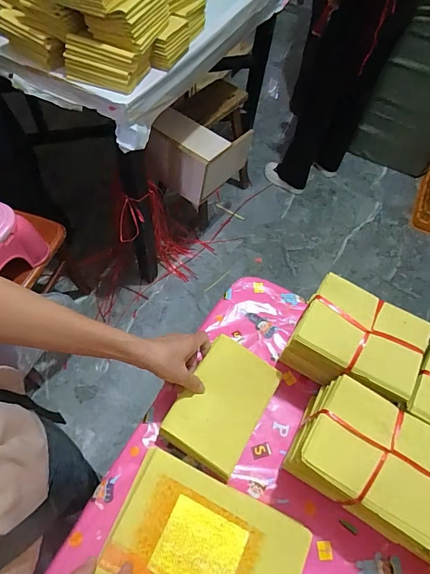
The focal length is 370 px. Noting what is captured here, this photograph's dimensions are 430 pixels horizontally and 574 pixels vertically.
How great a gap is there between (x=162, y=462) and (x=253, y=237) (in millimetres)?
1234

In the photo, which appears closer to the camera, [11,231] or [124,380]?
[11,231]

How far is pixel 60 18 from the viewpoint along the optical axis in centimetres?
76.9

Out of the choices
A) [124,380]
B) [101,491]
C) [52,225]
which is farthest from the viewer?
[124,380]

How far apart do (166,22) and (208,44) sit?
0.661 feet

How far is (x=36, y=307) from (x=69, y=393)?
99.6cm

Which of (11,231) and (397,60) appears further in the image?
(397,60)

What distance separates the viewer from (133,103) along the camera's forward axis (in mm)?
826

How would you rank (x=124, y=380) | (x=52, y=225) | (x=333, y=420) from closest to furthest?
(x=333, y=420)
(x=52, y=225)
(x=124, y=380)

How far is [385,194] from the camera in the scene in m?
1.774

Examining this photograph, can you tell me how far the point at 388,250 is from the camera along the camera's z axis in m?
1.623

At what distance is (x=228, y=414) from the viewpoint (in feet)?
1.758

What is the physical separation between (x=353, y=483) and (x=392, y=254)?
1391 mm

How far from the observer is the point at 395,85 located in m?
1.536

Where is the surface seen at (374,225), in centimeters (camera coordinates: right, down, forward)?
(72.3, -27.8, 169.8)

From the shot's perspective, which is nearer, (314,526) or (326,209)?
(314,526)

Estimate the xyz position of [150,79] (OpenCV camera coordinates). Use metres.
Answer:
(-0.152, -0.486, 0.854)

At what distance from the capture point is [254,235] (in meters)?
1.642

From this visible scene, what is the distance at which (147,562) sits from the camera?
464 millimetres

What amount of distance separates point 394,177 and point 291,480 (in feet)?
5.535

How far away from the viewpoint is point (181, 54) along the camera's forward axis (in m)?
0.896

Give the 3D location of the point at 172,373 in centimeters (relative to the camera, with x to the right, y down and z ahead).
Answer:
(-5.5, 11.1, 48.1)

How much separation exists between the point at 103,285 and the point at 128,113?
2.688 feet
